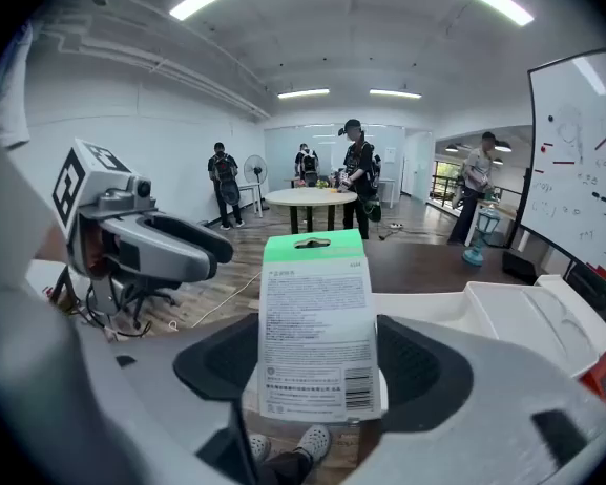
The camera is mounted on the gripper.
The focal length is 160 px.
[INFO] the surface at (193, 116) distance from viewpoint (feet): 7.3
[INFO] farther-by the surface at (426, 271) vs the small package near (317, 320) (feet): 0.9
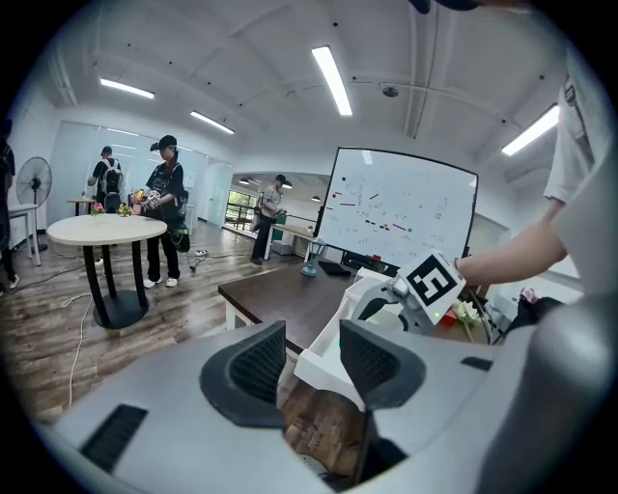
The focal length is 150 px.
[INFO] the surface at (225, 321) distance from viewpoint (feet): 3.6
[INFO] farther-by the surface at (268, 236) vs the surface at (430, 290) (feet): 8.5
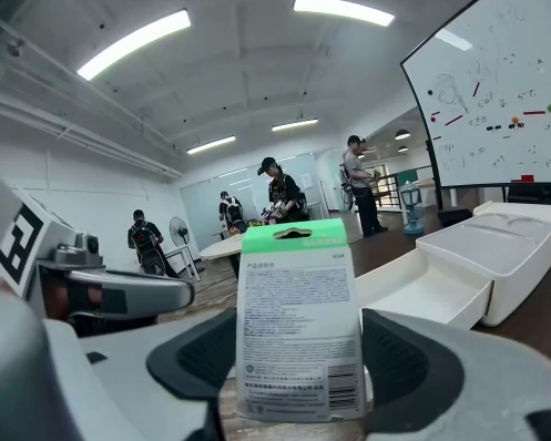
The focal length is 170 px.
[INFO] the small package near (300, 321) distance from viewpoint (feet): 0.3
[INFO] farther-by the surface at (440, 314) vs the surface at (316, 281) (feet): 0.2
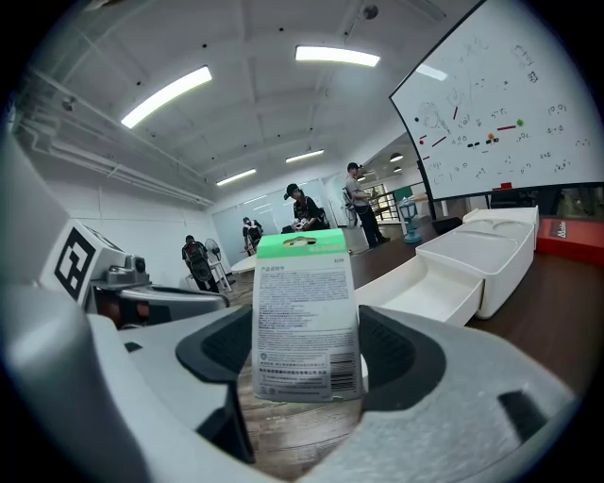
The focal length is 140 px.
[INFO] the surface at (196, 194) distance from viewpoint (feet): 12.5
